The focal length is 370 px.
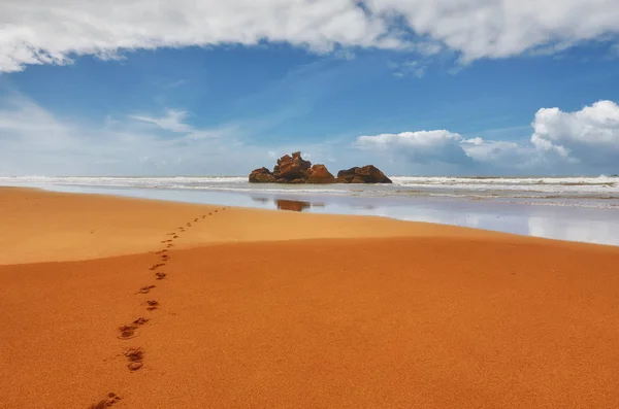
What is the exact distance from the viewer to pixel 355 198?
26.3 metres

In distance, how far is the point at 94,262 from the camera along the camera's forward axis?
623 centimetres

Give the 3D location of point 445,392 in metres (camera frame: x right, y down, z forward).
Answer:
(0.97, 1.34, 2.67)

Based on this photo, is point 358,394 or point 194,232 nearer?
point 358,394

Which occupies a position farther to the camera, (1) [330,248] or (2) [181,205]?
(2) [181,205]

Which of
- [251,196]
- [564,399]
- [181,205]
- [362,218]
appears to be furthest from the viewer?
[251,196]

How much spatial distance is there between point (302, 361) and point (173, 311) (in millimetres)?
1770

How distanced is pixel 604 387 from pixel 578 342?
72 centimetres

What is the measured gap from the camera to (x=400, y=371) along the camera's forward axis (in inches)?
114

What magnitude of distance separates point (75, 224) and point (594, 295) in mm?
12167

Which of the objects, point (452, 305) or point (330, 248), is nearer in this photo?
point (452, 305)

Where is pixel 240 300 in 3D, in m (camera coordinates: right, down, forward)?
(-0.82, 1.15, 4.46)

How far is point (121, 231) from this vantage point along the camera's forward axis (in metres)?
9.87

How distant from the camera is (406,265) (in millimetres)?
6074

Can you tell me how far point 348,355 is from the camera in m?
3.14

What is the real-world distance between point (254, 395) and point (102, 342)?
165cm

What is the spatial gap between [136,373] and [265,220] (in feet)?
31.7

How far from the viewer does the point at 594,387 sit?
270cm

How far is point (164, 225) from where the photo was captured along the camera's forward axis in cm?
1126

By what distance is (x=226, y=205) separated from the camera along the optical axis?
19.3 m

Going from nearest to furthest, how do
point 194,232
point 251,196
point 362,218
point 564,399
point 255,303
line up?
point 564,399 < point 255,303 < point 194,232 < point 362,218 < point 251,196

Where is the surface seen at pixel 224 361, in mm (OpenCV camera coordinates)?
(-696, 1282, 3055)

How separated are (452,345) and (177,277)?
12.5 feet
